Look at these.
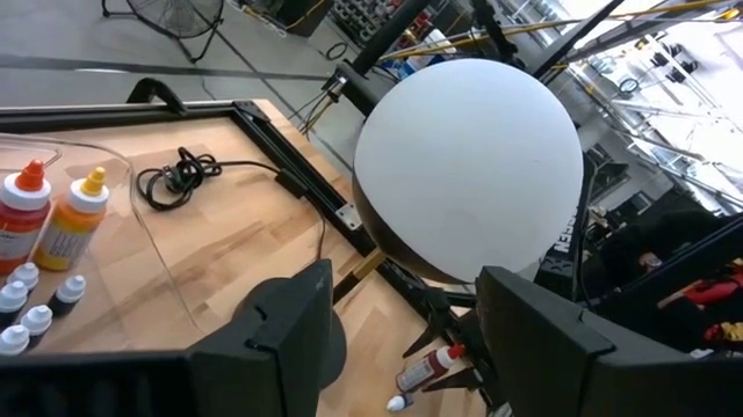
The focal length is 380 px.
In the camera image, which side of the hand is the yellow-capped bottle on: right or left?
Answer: Left.
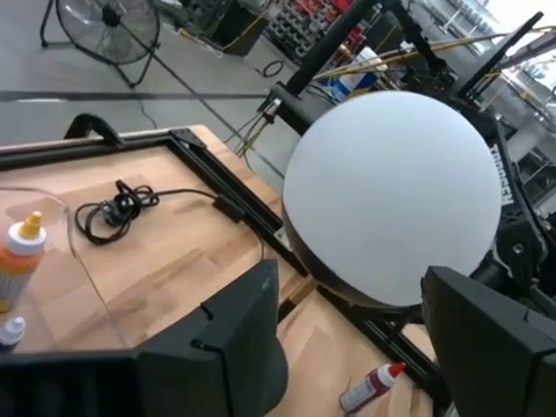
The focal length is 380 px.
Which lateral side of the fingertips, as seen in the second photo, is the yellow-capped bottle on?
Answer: Left.
